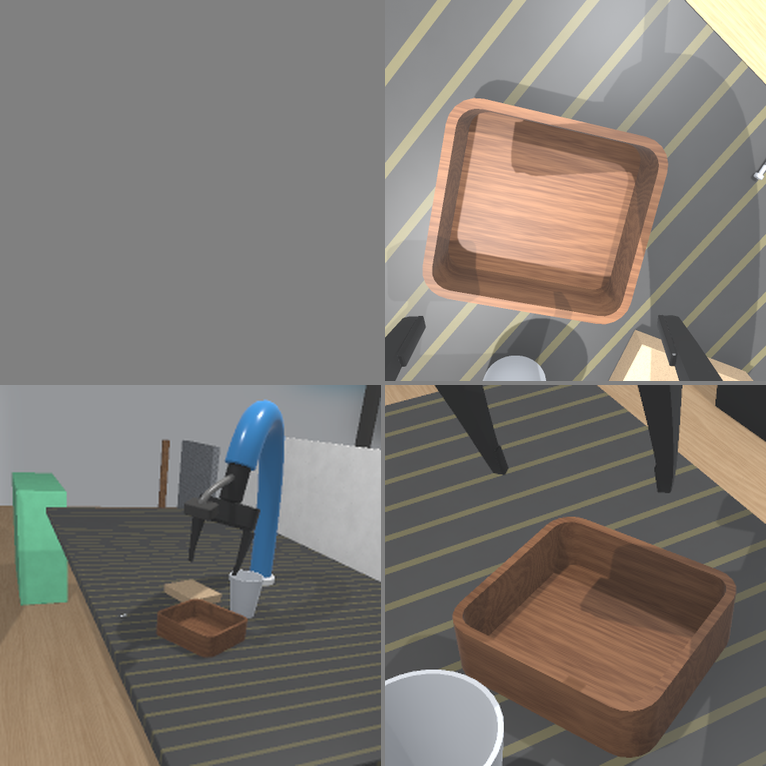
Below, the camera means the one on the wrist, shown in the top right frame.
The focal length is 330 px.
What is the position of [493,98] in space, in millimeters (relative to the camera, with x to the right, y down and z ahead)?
(-68, -76, 269)

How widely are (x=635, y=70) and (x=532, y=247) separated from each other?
0.176 meters

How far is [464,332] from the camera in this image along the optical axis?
0.303 meters

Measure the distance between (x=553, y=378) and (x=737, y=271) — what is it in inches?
8.09

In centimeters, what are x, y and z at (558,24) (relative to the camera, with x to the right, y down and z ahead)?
(-1.4, -13.3, 26.4)

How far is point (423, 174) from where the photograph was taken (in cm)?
27.4

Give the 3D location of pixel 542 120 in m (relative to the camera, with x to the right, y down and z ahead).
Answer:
(-0.023, -0.048, 0.230)

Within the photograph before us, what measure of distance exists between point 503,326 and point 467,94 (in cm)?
21.0

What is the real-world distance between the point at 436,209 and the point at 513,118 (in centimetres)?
9.6

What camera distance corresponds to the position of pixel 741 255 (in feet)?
1.047

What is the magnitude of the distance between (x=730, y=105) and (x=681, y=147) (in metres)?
0.055

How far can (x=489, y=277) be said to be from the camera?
280 millimetres

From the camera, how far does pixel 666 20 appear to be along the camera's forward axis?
10.75 inches

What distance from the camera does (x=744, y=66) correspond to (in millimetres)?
287

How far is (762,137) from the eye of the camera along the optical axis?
0.984 feet

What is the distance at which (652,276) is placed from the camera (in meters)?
0.313

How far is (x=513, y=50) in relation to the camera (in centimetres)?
26.4
